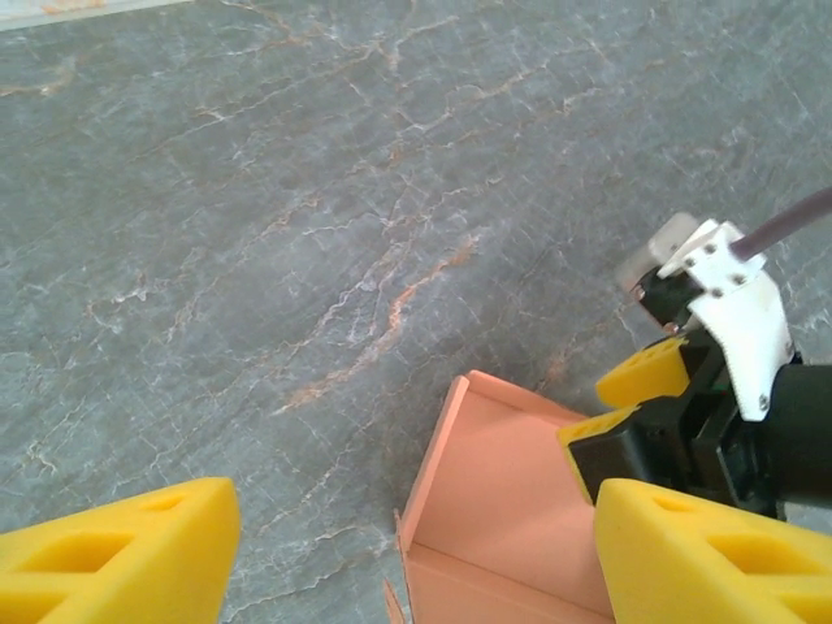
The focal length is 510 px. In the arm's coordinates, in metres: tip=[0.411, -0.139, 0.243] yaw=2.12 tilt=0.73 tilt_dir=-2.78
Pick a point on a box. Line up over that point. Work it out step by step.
Box: at (494, 482)
Where the gripper would land: (361, 468)
Error right in the picture ≈ 0.083 m
Error up in the picture ≈ -0.011 m
Picture right, in the arm's axes = (cos(yaw), sin(yaw)) = (cos(2.12), sin(2.12)) = (-0.522, 0.853)
Picture up, in the arm's axes = (-sin(yaw), cos(yaw)) = (-0.853, -0.522)
Move = error right × picture right + error up × picture up = 0.083 × (-0.522, 0.853) + (-0.011) × (-0.853, -0.522) = (-0.034, 0.077) m
Target = tip + move = (0.411, -0.139) + (-0.034, 0.077) = (0.377, -0.062) m
Distance to move = √((-0.034)² + 0.077²) = 0.084 m
Lined up before the move (within 0.02 m)? 0.084 ≥ 0.02, so no
